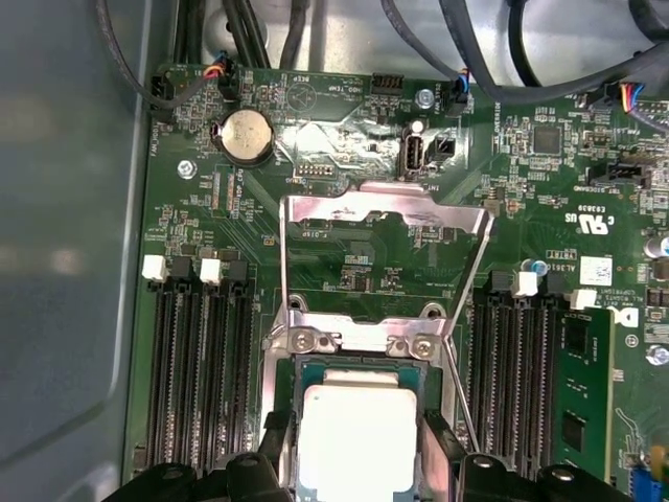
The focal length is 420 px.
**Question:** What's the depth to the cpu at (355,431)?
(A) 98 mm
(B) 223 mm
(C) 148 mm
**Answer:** (C) 148 mm

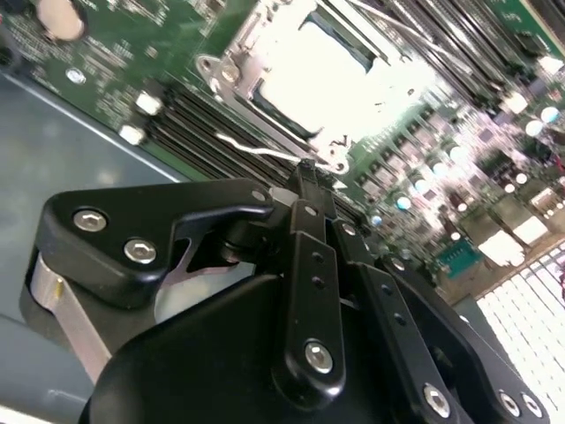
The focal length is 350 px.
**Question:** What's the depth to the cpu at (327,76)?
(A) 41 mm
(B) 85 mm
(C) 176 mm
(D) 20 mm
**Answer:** (C) 176 mm

